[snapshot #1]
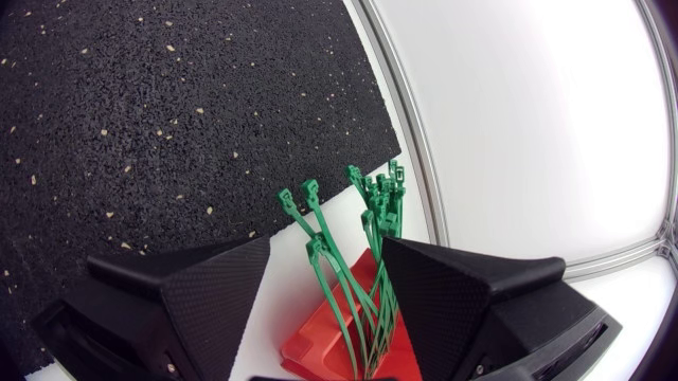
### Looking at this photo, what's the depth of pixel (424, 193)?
Approximately 48.6 centimetres

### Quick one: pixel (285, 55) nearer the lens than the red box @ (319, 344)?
No

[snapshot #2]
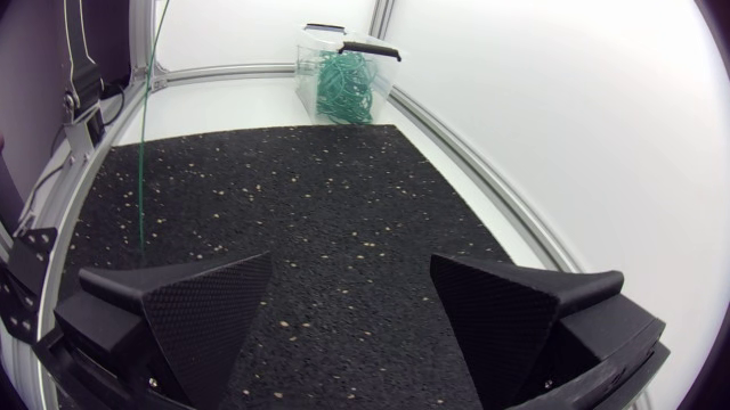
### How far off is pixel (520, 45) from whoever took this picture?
Approximately 34.9 centimetres

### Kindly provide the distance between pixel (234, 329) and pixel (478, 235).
Approximately 34.1 centimetres

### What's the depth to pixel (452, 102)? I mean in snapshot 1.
Approximately 43.2 centimetres

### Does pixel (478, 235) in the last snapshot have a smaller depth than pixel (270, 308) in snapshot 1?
No

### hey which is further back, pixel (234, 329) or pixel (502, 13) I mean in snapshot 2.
Pixel (502, 13)

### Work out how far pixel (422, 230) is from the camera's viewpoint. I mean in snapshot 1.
Approximately 47.4 centimetres

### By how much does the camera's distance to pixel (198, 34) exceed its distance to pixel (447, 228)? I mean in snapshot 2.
Approximately 20.9 centimetres

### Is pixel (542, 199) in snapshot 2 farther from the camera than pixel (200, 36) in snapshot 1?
Yes

